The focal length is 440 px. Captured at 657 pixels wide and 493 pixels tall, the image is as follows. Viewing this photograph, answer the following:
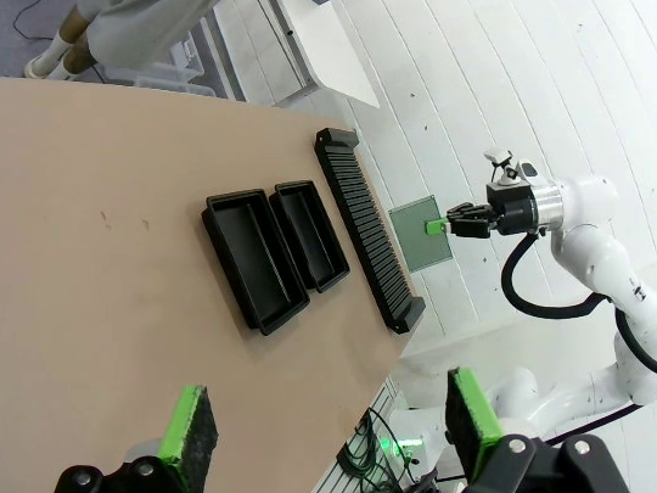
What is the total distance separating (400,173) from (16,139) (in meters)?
1.970

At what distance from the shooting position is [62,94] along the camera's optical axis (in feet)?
1.343

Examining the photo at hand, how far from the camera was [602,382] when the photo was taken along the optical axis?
0.780m

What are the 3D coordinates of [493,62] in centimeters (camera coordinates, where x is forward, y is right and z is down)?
(188.9, 78.8, -88.7)

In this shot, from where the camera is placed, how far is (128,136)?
1.596 ft

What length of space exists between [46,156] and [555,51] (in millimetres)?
2091

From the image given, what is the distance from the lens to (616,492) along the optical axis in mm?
70

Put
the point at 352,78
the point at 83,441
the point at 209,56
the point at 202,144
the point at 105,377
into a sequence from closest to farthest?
the point at 83,441, the point at 105,377, the point at 202,144, the point at 352,78, the point at 209,56

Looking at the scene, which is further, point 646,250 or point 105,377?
point 646,250

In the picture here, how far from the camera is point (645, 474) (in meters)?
1.798

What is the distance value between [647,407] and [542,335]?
81.1 centimetres

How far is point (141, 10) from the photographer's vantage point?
43.06 inches

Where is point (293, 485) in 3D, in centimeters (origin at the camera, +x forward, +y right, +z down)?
(51.5, -4.7, 31.0)

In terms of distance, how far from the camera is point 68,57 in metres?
1.242

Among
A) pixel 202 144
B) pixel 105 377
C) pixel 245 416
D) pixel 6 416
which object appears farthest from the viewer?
pixel 202 144

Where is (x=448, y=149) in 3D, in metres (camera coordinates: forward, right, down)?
(2.064, 0.584, -0.478)

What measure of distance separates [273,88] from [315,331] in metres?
2.038

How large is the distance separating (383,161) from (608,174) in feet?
3.692

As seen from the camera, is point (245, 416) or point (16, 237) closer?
point (16, 237)

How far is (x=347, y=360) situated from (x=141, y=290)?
0.421m

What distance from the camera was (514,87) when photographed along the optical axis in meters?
1.869

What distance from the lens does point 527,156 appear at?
1899 mm
